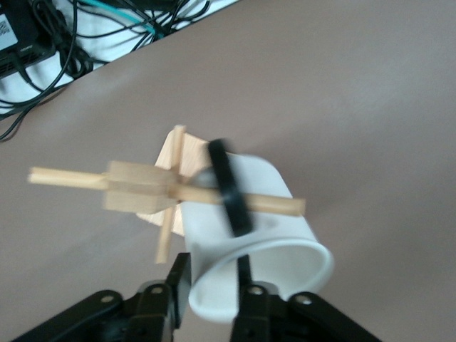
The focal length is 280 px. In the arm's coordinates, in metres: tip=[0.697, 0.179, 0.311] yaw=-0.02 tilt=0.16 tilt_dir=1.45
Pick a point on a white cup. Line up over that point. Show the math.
White cup: at (288, 258)
Spot straight below the gripper: (212, 278)
Error right in the image ≈ 0.054 m
Error up in the image ≈ 0.001 m
Image right, in the arm's axes = (cos(yaw), sin(yaw)) = (cos(-0.02), sin(-0.02)) = (1.000, -0.020)
Image up, in the arm's axes = (-sin(yaw), cos(yaw)) = (0.020, 1.000)
Move = error right × image right + error up × image up = 0.054 × (1.000, -0.020) + 0.001 × (0.020, 1.000) = (0.054, 0.000) m
Goal = tip + move = (0.697, 0.179) + (0.054, 0.000) = (0.751, 0.179) m
Length of the move = √(0.054² + 0.000²) = 0.054 m
Lined up before moving (within 0.02 m)? 0.054 ≥ 0.02, so no
